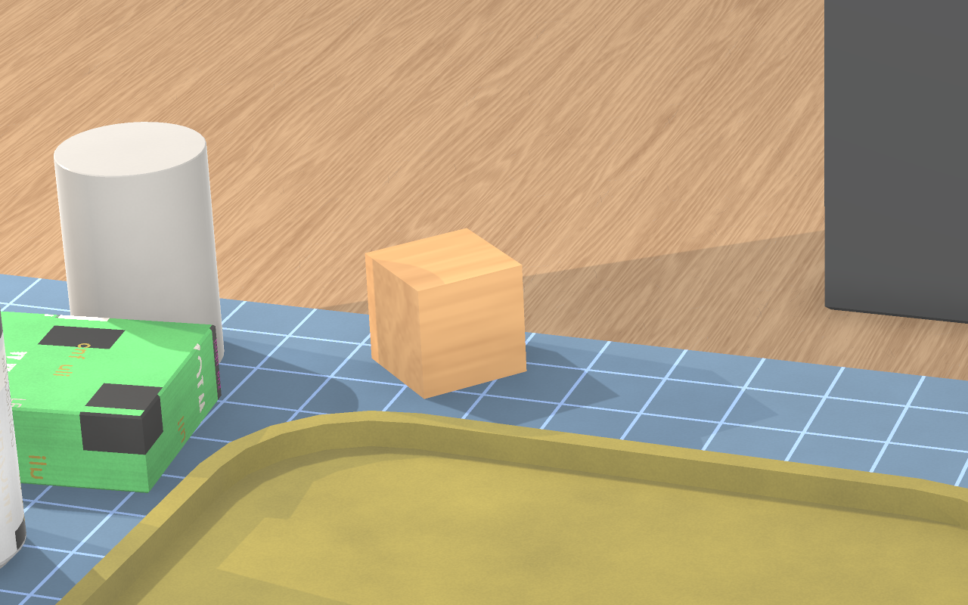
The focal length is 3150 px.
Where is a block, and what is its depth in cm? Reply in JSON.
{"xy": [446, 312], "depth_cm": 104.8}
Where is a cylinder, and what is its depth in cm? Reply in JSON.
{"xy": [139, 224], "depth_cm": 104.8}
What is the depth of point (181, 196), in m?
1.052
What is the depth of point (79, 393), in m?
1.008
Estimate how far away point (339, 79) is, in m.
3.202
